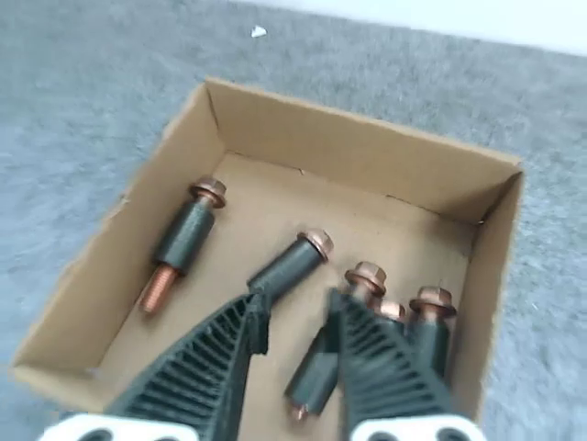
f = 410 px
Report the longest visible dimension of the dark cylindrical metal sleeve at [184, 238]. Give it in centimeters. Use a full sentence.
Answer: Taking its longest dimension, the dark cylindrical metal sleeve at [184, 238] measures about 3.4 centimetres.
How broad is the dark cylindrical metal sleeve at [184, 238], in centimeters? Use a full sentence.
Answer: From the image, the width of the dark cylindrical metal sleeve at [184, 238] is estimated at 1.8 centimetres.
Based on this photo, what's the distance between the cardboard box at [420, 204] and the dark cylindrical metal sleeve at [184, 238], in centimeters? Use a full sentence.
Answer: A straight line from the cardboard box at [420, 204] to the dark cylindrical metal sleeve at [184, 238] would be 12.4 centimetres long.
